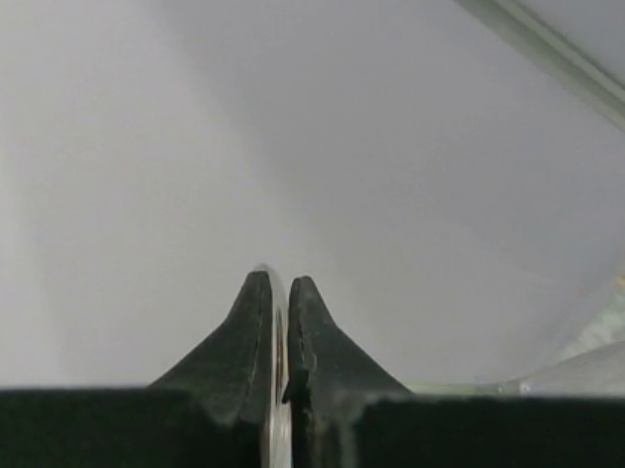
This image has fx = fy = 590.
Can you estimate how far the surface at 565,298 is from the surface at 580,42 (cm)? Approx. 31.3 centimetres.
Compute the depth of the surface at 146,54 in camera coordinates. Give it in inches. Approx. 21.2 inches.
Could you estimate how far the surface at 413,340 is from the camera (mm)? Approx. 721 millimetres.
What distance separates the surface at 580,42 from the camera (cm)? Approx. 54.3 centimetres.
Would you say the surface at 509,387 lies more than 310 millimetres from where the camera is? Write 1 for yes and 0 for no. 1
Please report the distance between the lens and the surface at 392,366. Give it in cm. Approx. 73.6 centimetres.
